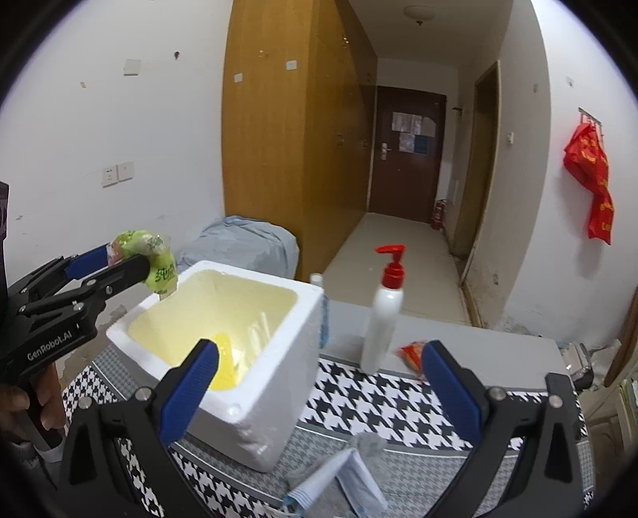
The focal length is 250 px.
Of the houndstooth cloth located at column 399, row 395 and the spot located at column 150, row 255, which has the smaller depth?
the spot located at column 150, row 255
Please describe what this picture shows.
The picture shows a gripper holding a crumpled green item beside an open white container on a table with a black-and-white patterned cover, with a hallway and a dark door in the background.
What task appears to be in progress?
A green crumpled item appears to be being moved into or out of a white container.
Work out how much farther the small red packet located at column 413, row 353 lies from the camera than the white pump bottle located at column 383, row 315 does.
around 6.5 cm
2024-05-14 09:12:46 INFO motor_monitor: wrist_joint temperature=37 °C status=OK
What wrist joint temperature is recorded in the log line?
37 °C
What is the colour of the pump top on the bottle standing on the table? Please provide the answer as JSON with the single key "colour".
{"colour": "red"}
